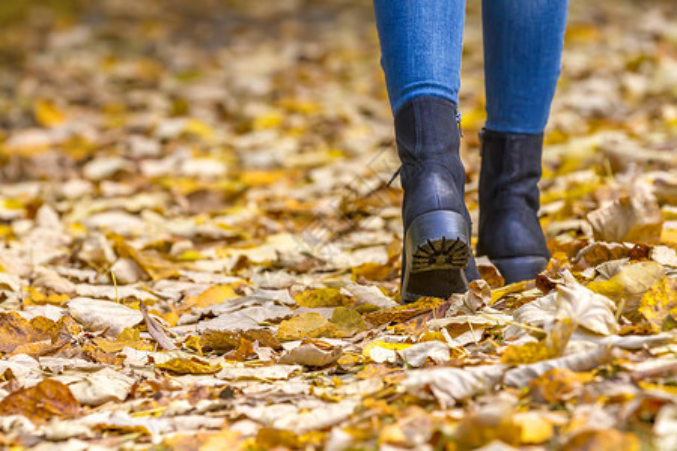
The 3D distance between the black ankle boot at pixel column 432, row 202 and the brown dry leaf at pixel column 558, row 363 comes to two hundred six millimetres.
The brown dry leaf at pixel column 558, row 363 has a depth from the camera of nine hundred thirteen millimetres.
The nearer to the camera, of the black ankle boot at pixel column 432, row 202 and the crumpled dry leaf at pixel column 453, row 382, is the crumpled dry leaf.
The distance of the crumpled dry leaf at pixel column 453, row 382 from the leather boot upper at pixel column 510, row 196 is about three hundred fifty-five millimetres.
